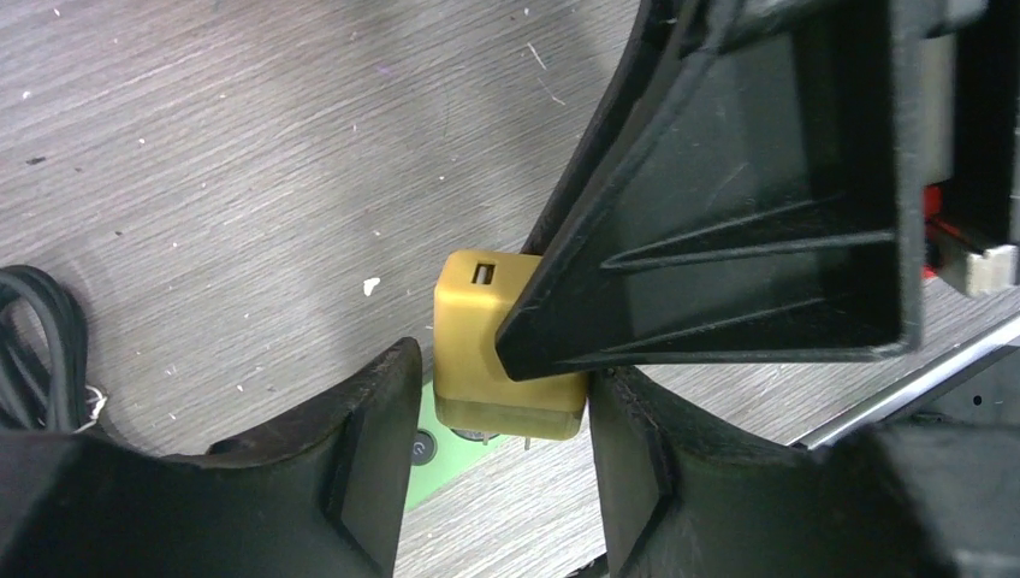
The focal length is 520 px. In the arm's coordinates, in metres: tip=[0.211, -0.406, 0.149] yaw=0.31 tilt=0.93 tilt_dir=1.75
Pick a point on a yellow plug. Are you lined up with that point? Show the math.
Yellow plug: pixel (490, 403)
Spot straight below the gripper: (501, 354)
Error right in the picture ≈ -0.005 m
Error up in the picture ≈ -0.012 m
Picture right, in the arm's axes = (cos(yaw), sin(yaw)) = (cos(0.31), sin(0.31)) = (0.952, 0.305)
Picture up, in the arm's axes = (-sin(yaw), cos(yaw)) = (-0.305, 0.952)
Move = error right * picture right + error up * picture up = -0.005 * (0.952, 0.305) + (-0.012) * (-0.305, 0.952) = (-0.001, -0.013) m
Goal = tip + move = (0.211, -0.406) + (-0.001, -0.013) = (0.210, -0.419) m
Distance to move = sqrt((-0.001)^2 + (-0.013)^2) = 0.013 m
Lined up (within 0.02 m)? 0.013 < 0.02, so yes
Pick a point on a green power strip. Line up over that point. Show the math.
Green power strip: pixel (448, 450)
Spot straight below the gripper: (501, 354)
Error right in the picture ≈ -0.008 m
Error up in the picture ≈ -0.052 m
Picture right, in the arm's axes = (cos(yaw), sin(yaw)) = (cos(0.31), sin(0.31)) = (0.952, 0.305)
Picture up, in the arm's axes = (-sin(yaw), cos(yaw)) = (-0.305, 0.952)
Move = error right * picture right + error up * picture up = -0.008 * (0.952, 0.305) + (-0.052) * (-0.305, 0.952) = (0.008, -0.052) m
Goal = tip + move = (0.211, -0.406) + (0.008, -0.052) = (0.219, -0.458) m
Distance to move = sqrt(0.008^2 + (-0.052)^2) = 0.053 m
Lined up before moving (within 0.02 m)? 0.053 >= 0.02, so no
